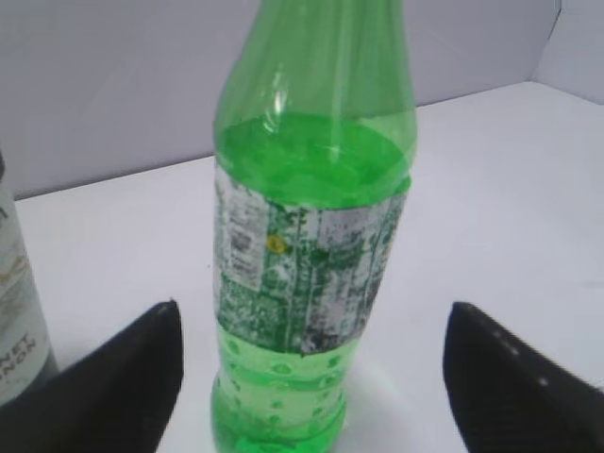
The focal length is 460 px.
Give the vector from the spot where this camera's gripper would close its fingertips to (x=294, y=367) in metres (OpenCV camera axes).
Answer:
(-0.006, 0.022, 0.044)

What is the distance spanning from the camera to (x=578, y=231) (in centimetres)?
42.8

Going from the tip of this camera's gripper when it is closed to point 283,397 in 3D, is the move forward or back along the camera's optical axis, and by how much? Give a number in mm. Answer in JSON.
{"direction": "forward", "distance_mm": 58}

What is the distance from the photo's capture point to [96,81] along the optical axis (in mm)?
367

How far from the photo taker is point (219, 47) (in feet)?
1.34

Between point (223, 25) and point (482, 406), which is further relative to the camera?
point (223, 25)

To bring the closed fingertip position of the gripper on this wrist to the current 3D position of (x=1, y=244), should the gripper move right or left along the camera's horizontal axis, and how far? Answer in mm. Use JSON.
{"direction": "left", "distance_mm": 105}

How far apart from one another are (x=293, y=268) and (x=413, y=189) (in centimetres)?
32.3

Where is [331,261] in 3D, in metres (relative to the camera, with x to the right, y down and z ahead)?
(0.008, 0.014, 0.135)

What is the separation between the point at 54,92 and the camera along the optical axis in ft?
1.16

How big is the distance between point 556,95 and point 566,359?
1.889 ft

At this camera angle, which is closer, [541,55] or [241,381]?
[241,381]

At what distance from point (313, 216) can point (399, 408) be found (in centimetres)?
17.0

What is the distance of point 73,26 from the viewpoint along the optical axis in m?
0.34

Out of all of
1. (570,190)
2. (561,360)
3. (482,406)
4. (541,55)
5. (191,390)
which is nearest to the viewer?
(482,406)

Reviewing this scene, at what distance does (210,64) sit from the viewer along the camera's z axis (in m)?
0.41

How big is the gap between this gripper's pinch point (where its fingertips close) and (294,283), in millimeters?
22

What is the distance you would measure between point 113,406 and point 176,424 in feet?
0.53

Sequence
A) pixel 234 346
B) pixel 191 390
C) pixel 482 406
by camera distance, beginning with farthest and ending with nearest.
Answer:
1. pixel 191 390
2. pixel 234 346
3. pixel 482 406

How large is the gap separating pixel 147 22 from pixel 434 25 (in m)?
0.35

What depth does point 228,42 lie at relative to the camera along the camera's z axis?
1.355ft

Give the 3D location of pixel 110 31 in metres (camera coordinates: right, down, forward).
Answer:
(-0.147, -0.137, 0.353)

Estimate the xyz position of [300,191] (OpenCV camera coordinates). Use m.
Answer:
(-0.001, -0.006, 0.124)

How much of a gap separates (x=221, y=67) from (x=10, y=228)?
294mm

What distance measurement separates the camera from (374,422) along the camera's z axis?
0.24 meters

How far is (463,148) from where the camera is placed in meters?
0.53
